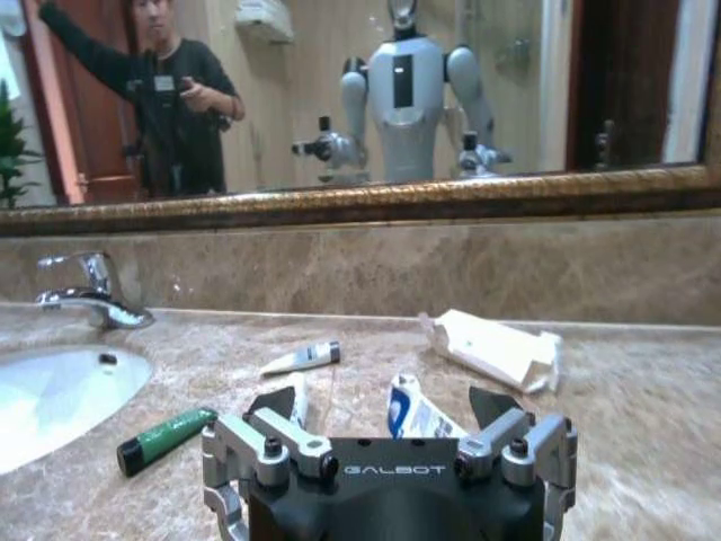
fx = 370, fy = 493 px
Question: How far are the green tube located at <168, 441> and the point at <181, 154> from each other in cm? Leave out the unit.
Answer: 148

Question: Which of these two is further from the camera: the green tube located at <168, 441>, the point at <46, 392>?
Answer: point at <46, 392>

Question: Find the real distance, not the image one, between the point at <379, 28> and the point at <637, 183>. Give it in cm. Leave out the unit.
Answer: 260

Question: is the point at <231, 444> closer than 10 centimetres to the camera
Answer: no

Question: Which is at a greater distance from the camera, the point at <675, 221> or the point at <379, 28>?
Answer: point at <379, 28>

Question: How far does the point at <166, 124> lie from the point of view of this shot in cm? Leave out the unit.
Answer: 160

